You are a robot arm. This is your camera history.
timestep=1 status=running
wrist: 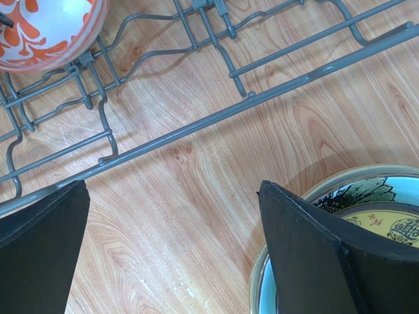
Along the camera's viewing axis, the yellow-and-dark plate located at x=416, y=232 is 260 mm out.
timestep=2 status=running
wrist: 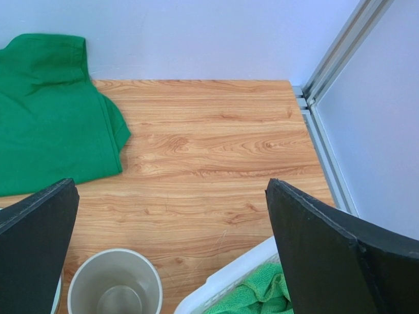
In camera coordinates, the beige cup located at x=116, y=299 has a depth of 415 mm.
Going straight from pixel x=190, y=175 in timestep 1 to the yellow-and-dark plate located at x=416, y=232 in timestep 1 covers 175 mm.
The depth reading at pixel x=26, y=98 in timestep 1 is 273 mm.
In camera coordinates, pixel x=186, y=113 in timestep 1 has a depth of 278 mm.
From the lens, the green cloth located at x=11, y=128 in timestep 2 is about 468 mm away.
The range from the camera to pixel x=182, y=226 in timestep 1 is 288 mm.
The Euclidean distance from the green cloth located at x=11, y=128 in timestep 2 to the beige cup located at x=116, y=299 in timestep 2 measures 292 mm.
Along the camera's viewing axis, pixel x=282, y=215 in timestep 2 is 134 mm out.
